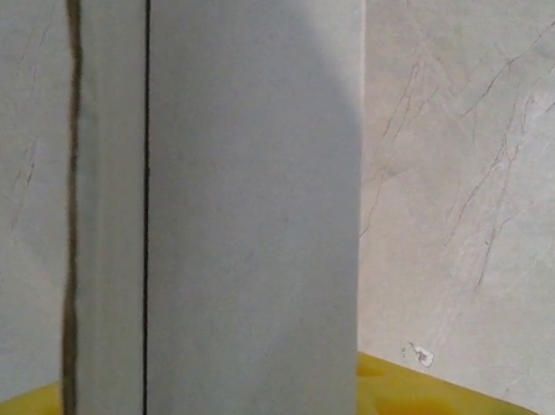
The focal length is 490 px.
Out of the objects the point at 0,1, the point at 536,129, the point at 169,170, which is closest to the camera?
the point at 169,170

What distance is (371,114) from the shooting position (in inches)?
7.51

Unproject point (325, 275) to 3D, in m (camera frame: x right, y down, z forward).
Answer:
(0.006, 0.009, 0.065)

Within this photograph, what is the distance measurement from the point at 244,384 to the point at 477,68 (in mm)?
171

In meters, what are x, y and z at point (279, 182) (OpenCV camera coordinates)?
(0.000, -0.003, 0.064)

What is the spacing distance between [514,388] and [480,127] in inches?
4.08

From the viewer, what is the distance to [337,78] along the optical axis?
6.4 centimetres

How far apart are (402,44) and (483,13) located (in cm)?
3.4

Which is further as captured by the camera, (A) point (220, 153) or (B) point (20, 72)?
(B) point (20, 72)

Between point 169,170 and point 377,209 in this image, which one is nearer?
point 169,170

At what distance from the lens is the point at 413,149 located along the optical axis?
193 mm

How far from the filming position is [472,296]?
0.649 ft

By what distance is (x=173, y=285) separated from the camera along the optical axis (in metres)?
0.06

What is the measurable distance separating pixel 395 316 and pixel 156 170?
15.5cm

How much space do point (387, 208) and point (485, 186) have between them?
4.0cm

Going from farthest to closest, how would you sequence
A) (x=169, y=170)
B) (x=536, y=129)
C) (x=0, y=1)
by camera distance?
1. (x=536, y=129)
2. (x=0, y=1)
3. (x=169, y=170)

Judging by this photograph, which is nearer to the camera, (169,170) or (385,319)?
(169,170)

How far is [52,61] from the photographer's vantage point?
17.8cm

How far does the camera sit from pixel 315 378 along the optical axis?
66 millimetres

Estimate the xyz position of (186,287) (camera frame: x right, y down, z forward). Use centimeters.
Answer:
(-1.2, 1.0, 6.3)

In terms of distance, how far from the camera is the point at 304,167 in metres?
0.06

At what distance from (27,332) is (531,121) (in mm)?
212

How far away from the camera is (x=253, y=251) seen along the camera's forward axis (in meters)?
0.06
